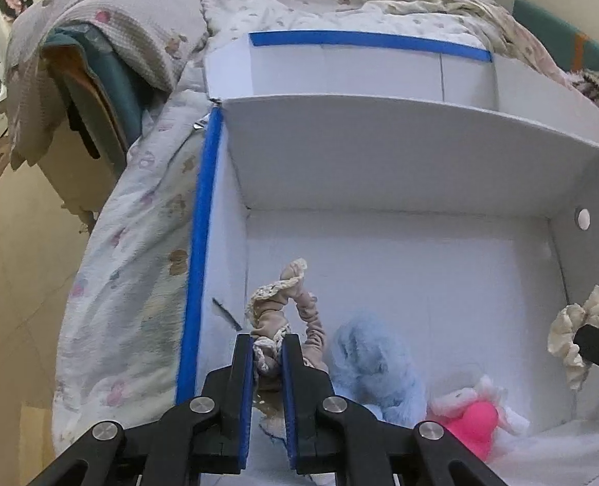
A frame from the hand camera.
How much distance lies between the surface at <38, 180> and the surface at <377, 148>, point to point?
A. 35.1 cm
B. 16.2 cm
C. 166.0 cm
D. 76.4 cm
C. 166.0 cm

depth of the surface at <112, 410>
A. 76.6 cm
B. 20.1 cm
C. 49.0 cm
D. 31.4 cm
B. 20.1 cm

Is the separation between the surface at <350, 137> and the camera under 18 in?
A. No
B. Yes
B. Yes

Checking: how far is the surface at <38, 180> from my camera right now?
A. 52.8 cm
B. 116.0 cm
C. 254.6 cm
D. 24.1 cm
B. 116.0 cm

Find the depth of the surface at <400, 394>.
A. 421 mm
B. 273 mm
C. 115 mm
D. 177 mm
D. 177 mm

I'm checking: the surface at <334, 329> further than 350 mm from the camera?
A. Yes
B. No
B. No

